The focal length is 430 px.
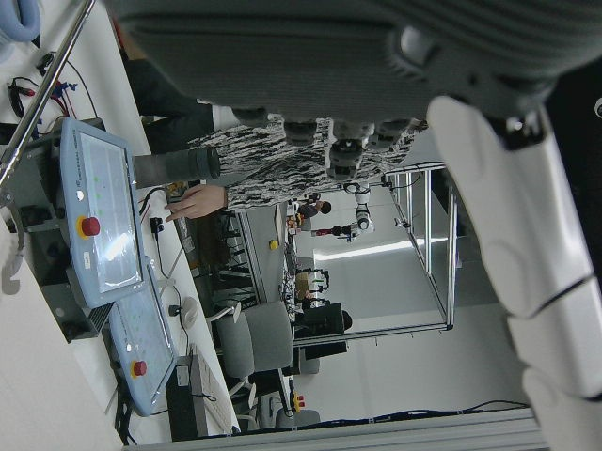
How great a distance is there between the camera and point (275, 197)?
134.8 centimetres

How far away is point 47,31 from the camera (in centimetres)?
86.9

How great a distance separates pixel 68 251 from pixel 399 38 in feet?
2.43

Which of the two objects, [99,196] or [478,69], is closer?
[478,69]

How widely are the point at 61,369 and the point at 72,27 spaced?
63.8 cm

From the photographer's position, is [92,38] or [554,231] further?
[92,38]

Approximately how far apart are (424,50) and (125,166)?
2.951ft

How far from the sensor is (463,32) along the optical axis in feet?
0.23

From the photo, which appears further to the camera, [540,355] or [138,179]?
[138,179]

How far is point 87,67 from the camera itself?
1.01 metres

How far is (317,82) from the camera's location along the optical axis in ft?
0.29

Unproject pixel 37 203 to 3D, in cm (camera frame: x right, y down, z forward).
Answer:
(-41.2, -3.1, 67.4)

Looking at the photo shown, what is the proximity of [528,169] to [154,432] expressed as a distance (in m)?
1.13

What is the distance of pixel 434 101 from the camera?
0.295 ft

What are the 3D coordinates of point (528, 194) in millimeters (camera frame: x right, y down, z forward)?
(52, -7, 101)

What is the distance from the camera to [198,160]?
1.04 metres

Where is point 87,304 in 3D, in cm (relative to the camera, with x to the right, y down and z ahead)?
(-34.6, 13.1, 69.8)

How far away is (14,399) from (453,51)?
2.159ft

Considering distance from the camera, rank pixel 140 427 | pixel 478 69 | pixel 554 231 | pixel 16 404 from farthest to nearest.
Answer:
pixel 140 427 > pixel 16 404 > pixel 554 231 > pixel 478 69

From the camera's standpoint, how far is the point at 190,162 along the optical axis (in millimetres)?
1038

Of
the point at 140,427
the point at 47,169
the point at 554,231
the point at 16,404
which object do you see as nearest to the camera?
the point at 554,231

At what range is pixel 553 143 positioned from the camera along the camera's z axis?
100mm
